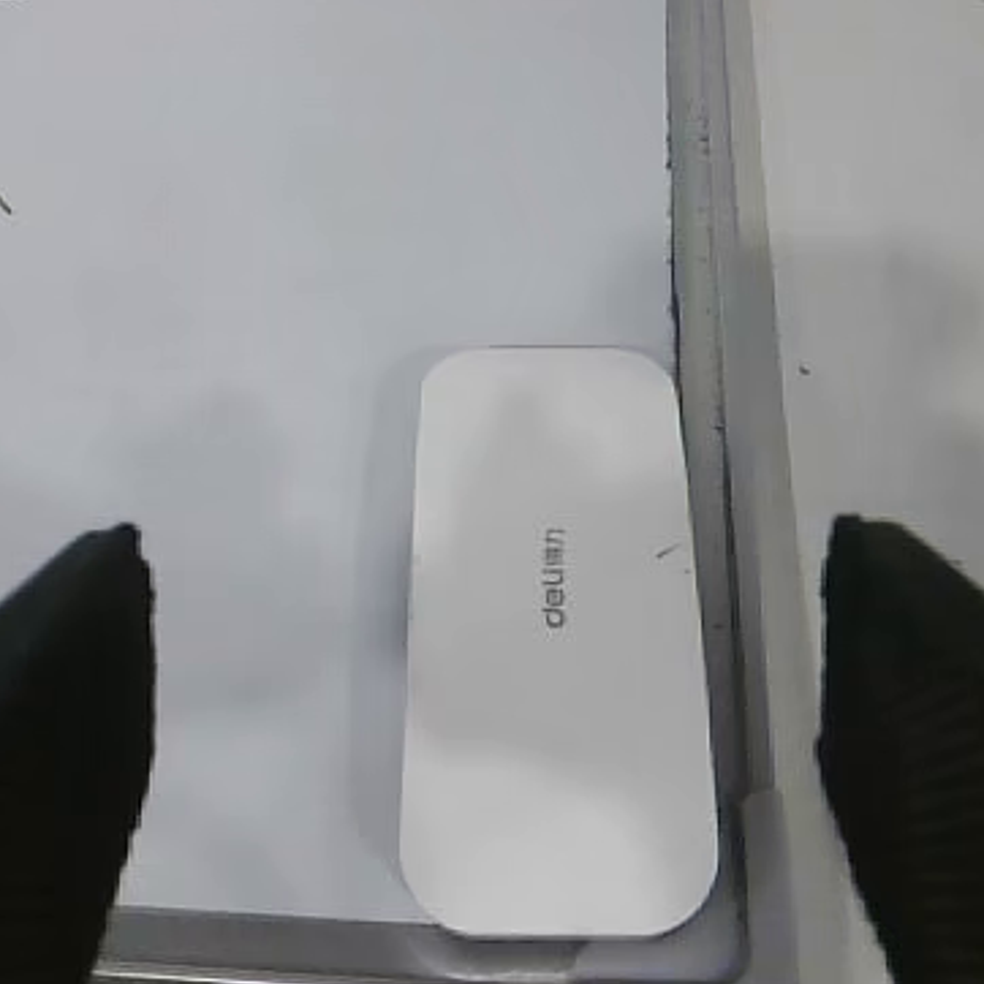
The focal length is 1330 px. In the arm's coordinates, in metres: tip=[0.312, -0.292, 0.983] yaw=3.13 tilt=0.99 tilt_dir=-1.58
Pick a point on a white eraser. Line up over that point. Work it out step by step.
White eraser: pixel (558, 816)
Spot straight below the gripper: (469, 899)
Gap right in the picture ≈ 0.018 m
Gap up in the picture ≈ 0.014 m
Picture right, in the arm's axes = (cos(yaw), sin(yaw)) = (cos(3.13), sin(3.13)) = (-1.000, 0.012)
Picture up, in the arm's axes = (-sin(yaw), cos(yaw)) = (-0.012, -1.000)
Move = gap right × picture right + gap up × picture up = 0.018 × (-1.000, 0.012) + 0.014 × (-0.012, -1.000) = (-0.018, -0.014) m
Goal = tip + move = (0.312, -0.292) + (-0.018, -0.014) = (0.294, -0.306) m
Length of the move = √((-0.018)² + (-0.014)²) = 0.023 m
Lined up before the move (within 0.02 m)? 0.023 ≥ 0.02, so no
